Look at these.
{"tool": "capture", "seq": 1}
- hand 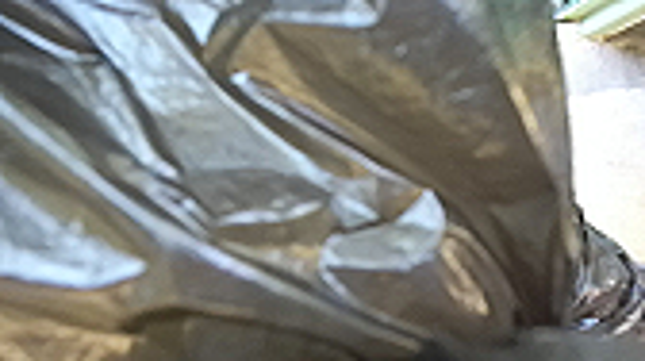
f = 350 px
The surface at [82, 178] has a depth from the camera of 11 centimetres.
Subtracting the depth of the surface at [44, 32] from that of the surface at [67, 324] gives -3 centimetres.
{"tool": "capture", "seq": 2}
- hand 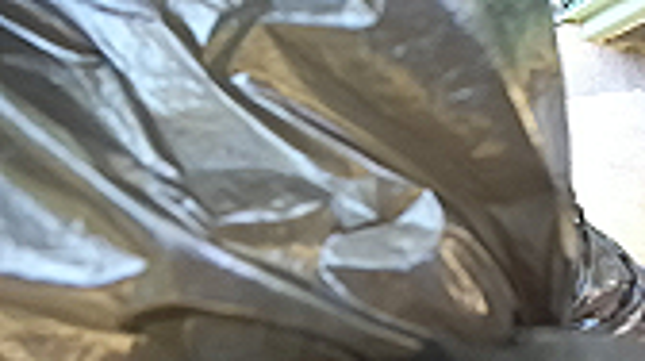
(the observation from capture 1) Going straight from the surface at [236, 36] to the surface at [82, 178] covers 8 centimetres.
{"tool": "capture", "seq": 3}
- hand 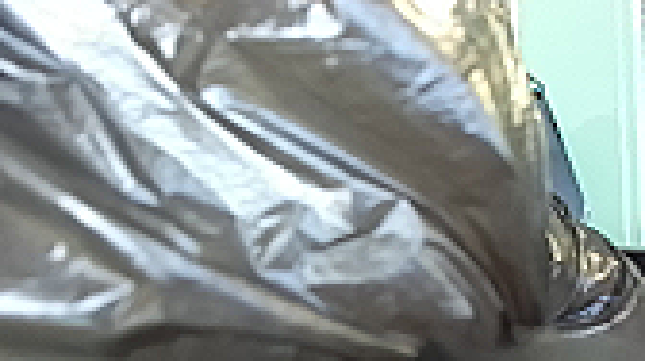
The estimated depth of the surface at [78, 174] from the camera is 10 centimetres.
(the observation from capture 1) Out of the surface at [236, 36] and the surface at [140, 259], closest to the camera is the surface at [140, 259].
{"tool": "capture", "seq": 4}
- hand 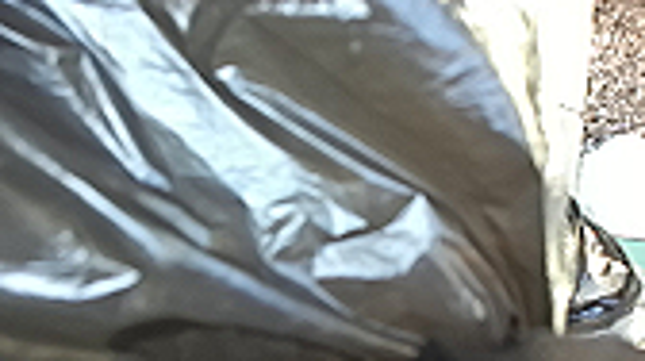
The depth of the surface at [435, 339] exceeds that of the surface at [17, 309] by 3 centimetres.
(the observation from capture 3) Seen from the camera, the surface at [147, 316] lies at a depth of 9 centimetres.
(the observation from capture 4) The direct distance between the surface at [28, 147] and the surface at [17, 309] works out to 5 centimetres.
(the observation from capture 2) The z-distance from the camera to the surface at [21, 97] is 12 centimetres.
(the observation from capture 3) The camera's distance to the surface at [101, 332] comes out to 9 centimetres.
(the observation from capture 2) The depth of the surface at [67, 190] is 11 centimetres.
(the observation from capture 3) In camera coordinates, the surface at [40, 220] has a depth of 9 centimetres.
